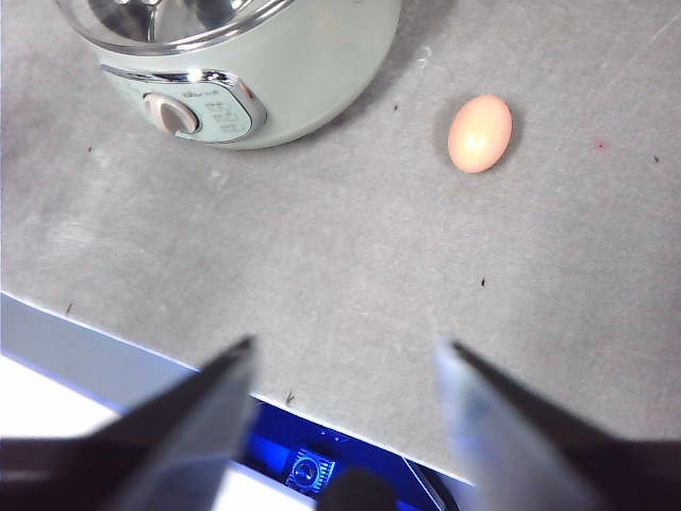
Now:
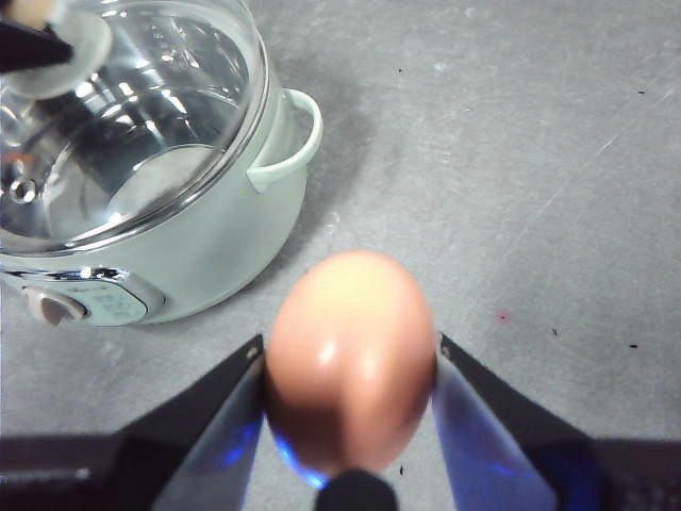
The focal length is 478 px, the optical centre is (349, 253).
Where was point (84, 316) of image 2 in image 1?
[196, 129]
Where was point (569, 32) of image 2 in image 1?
out of view
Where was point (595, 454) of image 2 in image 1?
on the gripper
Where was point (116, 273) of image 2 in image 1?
[225, 77]
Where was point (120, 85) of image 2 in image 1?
out of view
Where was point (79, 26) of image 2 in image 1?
out of view
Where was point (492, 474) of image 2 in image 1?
on the gripper
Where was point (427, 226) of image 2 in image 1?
[525, 56]
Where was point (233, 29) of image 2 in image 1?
out of view
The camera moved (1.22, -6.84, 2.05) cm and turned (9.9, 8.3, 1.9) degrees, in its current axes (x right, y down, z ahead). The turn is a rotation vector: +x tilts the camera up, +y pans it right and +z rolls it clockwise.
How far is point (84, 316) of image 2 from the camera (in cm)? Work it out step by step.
Same point in image 1: (196, 129)
Lens distortion: small
With the camera's turn undone = (196, 129) rotated by (-9.9, -8.3, -1.9) degrees = (118, 216)
Shift in y = 216 − 316 = -100 px
Pixels from centre = 216 − 253 = -37 px
Depth = (focal length × move down − pixels from centre × move ahead) / shift = (478 × (-6.84) − (-37) × 2.05) / (-100) = (-3269.52 − (-75.85)) / (-100) = -3193.67 / (-100) = 31.9 cm
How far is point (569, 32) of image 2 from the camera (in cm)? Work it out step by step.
Same point in image 1: out of view, so can't triangulate
Depth ≈ 48.9 cm
